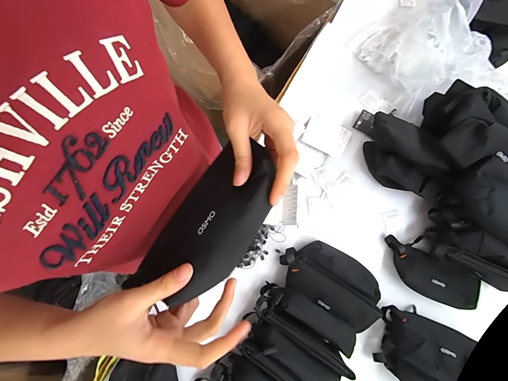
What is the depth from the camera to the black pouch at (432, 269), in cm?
53.3
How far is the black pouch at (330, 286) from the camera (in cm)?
51.8
